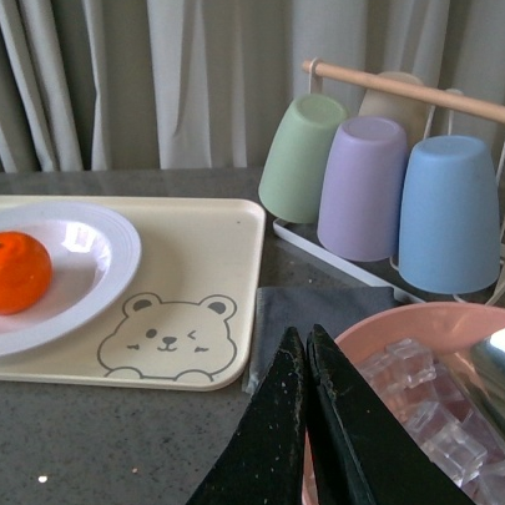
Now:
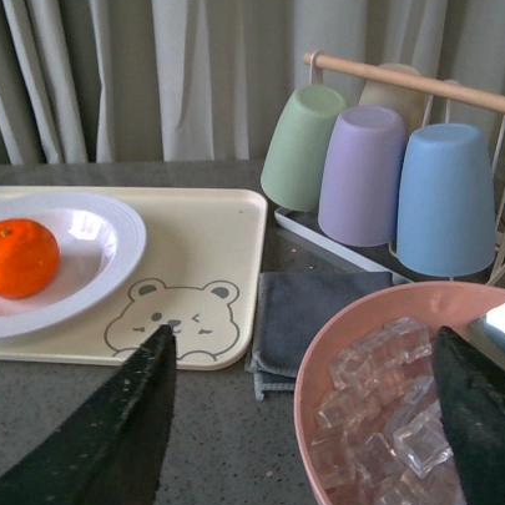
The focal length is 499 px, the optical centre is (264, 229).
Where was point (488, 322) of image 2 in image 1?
[493, 344]
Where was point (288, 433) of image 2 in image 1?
hidden
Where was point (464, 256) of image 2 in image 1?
[468, 272]
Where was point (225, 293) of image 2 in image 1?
[221, 308]
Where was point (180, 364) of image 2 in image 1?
[175, 385]
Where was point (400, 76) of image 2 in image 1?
[402, 86]
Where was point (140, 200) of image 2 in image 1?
[135, 210]
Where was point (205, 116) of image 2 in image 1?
[202, 123]
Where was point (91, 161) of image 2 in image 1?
[86, 169]
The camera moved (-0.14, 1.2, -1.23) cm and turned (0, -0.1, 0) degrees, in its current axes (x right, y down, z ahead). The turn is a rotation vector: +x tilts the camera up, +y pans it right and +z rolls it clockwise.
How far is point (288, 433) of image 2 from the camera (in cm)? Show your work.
Same point in image 1: hidden, so can't triangulate
Estimated depth ≈ 33.9 cm
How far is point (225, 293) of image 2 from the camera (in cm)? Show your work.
Same point in image 1: (221, 308)
Lens distortion: small
With the camera's turn undone = (221, 308) rotated by (0, 0.1, 0) degrees = (222, 308)
Shift in y = 308 - 293 = 15 px
Pixels from centre = 308 - 229 = 79 px
Depth = (focal length · move down - pixels from centre · move ahead) / shift = (499 · 1.2 - 79 · (-1.23)) / 15 = (598.8 - (-97.17)) / 15 = 695.97 / 15 = 46.4 cm
